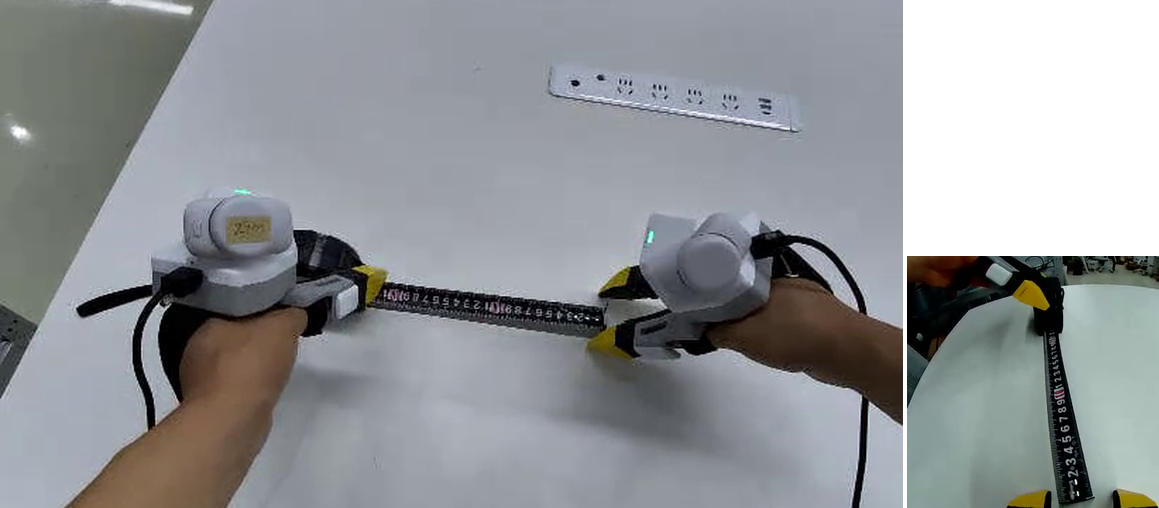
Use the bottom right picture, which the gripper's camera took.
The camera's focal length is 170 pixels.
Measured from the camera, the spot at pixel (983, 348) is 292 mm away.
The estimated depth of the spot at pixel (1040, 342) from the camera is 257 mm.
The z-distance from the camera to the spot at pixel (983, 455) is 156 mm.
Comparing the spot at pixel (977, 505) with the spot at pixel (1048, 342), the nearer to the camera is the spot at pixel (977, 505).
The spot at pixel (1119, 314) appears at a camera distance of 280 mm.
The spot at pixel (1040, 504) appears at a camera distance of 81 mm.
